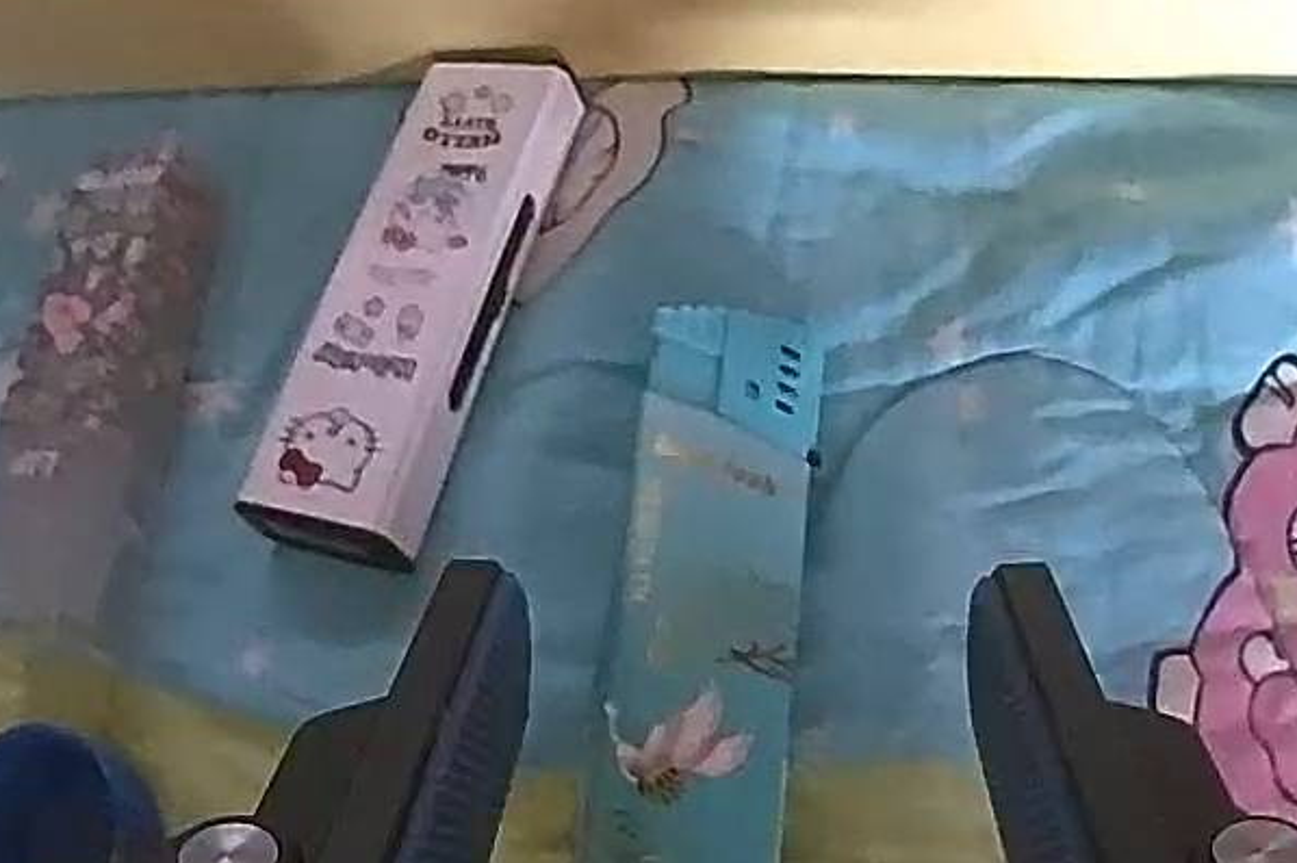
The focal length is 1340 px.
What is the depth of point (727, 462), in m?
0.160
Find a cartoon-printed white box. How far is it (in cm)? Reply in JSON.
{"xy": [404, 326], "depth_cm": 17.6}
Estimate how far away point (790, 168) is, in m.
0.191
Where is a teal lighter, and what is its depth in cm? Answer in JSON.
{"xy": [679, 816], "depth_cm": 13.4}
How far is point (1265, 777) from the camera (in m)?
0.135
